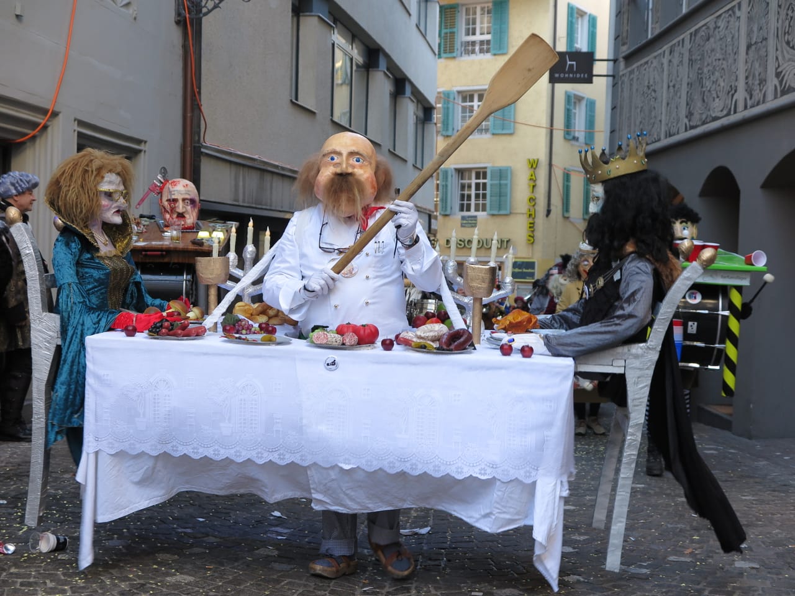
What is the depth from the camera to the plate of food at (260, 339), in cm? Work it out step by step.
Edge pixels: (222, 338), (291, 340)
True size across the line of sight ≈ 27.6 cm
Apparent size = √((291 − 222)² + (340 − 338)²) = 69 px
Focal length ≈ 910 px
Depth = focal length × true size ÷ apparent size = 910 × 27.6 ÷ 69 = 364.0 cm
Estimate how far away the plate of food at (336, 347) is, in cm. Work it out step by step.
Edge pixels: (306, 345), (375, 348)
True size across the line of sight ≈ 26.8 cm
Apparent size = √((375 − 306)² + (348 − 345)²) = 69 px
Depth = focal length × true size ÷ apparent size = 910 × 26.8 ÷ 69 = 353.4 cm
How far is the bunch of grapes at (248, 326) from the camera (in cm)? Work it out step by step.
Edge pixels: (235, 331), (261, 331)
True size across the line of sight ≈ 10.8 cm
Apparent size = 261 − 235 = 26 px
Depth = focal length × true size ÷ apparent size = 910 × 10.8 ÷ 26 = 378.0 cm
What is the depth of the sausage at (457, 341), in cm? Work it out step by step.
Edge pixels: (438, 341), (472, 339)
True size across the line of sight ≈ 13.0 cm
Apparent size = √((472 − 438)² + (341 − 339)²) = 34 px
Depth = focal length × true size ÷ apparent size = 910 × 13.0 ÷ 34 = 347.9 cm
